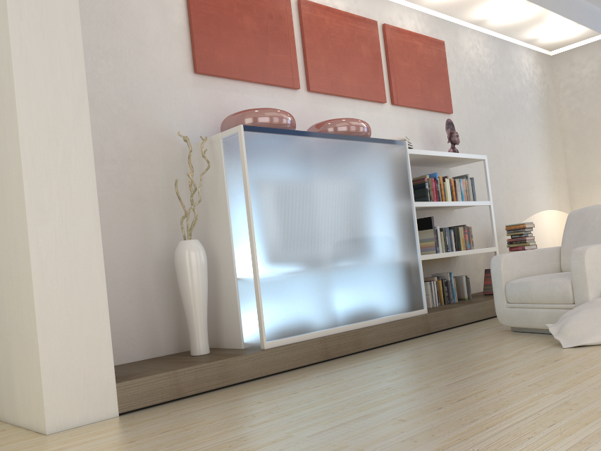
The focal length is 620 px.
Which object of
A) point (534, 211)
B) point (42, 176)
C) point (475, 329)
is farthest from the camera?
point (534, 211)

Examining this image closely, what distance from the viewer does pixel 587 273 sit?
150 inches

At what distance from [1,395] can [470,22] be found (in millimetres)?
6152

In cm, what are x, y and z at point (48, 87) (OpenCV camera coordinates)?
(-122, -67, 310)

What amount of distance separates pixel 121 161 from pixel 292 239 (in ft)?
3.98

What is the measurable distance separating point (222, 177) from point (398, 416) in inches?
83.8

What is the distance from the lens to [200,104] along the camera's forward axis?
14.9ft

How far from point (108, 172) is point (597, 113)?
21.9ft

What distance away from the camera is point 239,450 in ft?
7.38

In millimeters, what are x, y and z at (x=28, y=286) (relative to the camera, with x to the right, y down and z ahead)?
(-1274, 287, 2974)

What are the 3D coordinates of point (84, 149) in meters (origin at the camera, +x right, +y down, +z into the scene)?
(-1.08, -0.38, 3.18)

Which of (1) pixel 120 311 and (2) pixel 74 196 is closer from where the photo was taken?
(2) pixel 74 196

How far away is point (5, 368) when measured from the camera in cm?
326

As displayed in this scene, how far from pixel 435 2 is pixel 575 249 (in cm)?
362

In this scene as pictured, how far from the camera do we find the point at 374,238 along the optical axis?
4614 mm

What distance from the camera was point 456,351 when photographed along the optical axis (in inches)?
153

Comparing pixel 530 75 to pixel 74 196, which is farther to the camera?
pixel 530 75

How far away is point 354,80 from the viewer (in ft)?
18.6

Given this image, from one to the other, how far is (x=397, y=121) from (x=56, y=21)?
11.9ft

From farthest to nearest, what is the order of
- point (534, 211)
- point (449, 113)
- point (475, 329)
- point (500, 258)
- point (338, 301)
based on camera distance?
point (534, 211)
point (449, 113)
point (475, 329)
point (500, 258)
point (338, 301)

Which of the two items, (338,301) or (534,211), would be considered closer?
(338,301)

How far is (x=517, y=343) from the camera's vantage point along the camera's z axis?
3936mm

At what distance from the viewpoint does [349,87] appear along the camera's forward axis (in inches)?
221
